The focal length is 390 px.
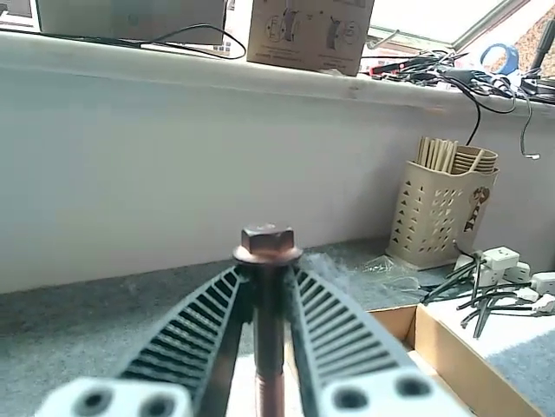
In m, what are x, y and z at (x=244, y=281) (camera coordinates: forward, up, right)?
(0.116, -0.022, -0.010)

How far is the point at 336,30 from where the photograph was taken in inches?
20.22

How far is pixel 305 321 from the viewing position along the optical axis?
0.094m

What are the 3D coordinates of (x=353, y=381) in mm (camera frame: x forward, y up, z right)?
(72, -32, 14)

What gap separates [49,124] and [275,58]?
0.885 feet

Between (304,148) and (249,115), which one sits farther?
(304,148)

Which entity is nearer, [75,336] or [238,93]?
[75,336]

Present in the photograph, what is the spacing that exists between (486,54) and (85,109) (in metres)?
0.724

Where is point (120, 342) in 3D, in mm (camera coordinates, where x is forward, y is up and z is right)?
(381, -130, -153)

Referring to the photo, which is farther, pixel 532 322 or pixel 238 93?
pixel 532 322

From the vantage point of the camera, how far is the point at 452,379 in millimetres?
377

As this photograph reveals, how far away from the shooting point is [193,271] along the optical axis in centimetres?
51.7

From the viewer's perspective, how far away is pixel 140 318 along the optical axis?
417mm

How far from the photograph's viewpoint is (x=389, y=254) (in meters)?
0.638

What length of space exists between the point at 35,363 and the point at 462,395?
1.273 ft

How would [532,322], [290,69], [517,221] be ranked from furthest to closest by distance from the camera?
[517,221] → [532,322] → [290,69]

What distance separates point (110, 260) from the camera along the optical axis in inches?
18.59

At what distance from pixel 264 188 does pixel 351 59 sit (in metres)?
0.216

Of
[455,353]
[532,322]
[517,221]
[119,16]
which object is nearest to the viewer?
[455,353]

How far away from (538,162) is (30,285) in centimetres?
93.2

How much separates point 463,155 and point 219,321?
588 mm

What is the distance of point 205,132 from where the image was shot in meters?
0.471

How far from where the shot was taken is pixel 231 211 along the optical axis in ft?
1.742
